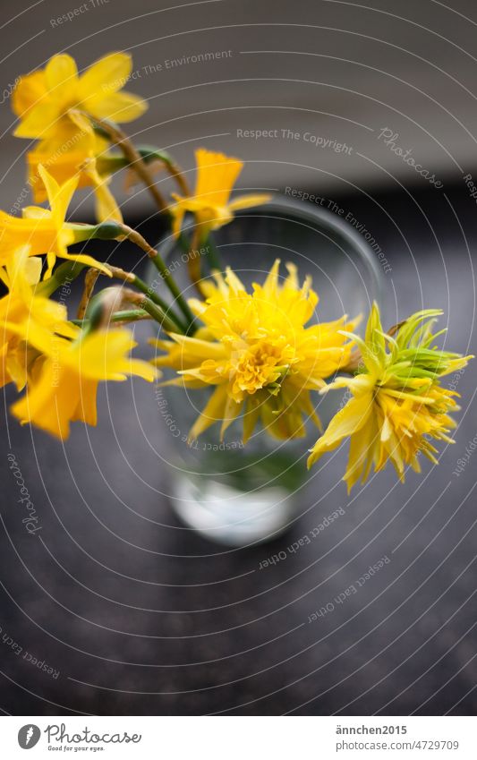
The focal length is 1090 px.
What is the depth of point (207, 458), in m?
0.378
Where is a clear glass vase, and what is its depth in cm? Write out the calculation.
Position in the image: (265, 462)
Edge pixels: (214, 540), (308, 204)
Size in pixels = √((308 - 214)² + (540 - 204)²) = 349 px
Real size ≈ 12.3 cm
Depth = focal length × real size / size in pixels = 1090 × 12.3 / 349 = 38.4 cm
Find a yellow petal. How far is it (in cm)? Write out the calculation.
Position in the image: (343, 425)
Edge pixels: (308, 465), (371, 394)
Size in pixels = √((371 - 308)² + (465 - 394)²) = 95 px
Real size ≈ 2.4 cm
Depth = focal length × real size / size in pixels = 1090 × 2.4 / 95 = 27.5 cm
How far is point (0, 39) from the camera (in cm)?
49.8
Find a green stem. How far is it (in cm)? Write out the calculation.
Position in the image: (161, 270)
Edge pixels: (125, 225), (192, 329)
Size in pixels = √((192 - 125)² + (329 - 225)²) = 124 px
Real size ≈ 3.4 cm
Depth = focal length × real size / size in pixels = 1090 × 3.4 / 124 = 29.9 cm
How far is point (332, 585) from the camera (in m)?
0.401
